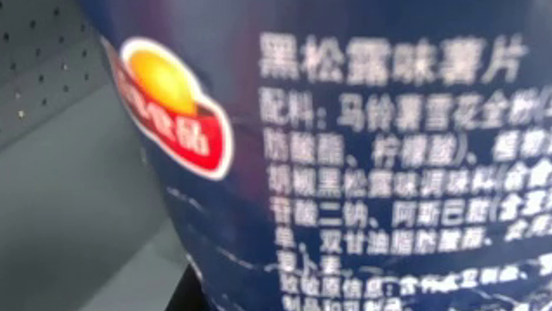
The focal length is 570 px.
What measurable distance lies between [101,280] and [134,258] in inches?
1.21

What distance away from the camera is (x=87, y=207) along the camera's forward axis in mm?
455

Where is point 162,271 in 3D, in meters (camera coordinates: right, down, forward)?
(-0.083, 0.085, 0.420)

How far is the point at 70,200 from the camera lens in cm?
45.6

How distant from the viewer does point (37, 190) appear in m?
0.459

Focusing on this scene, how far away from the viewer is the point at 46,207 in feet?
1.462

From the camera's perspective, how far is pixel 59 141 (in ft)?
1.660

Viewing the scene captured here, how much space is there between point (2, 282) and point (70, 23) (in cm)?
23.0

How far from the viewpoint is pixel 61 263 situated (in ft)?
1.338

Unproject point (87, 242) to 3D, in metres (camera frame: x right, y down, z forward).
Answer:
(-0.138, 0.064, 0.427)

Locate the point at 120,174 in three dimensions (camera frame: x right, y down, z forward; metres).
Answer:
(-0.130, 0.016, 0.492)

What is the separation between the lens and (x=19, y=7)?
455 millimetres

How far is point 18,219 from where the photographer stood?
43.1cm

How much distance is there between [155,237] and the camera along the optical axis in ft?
1.465
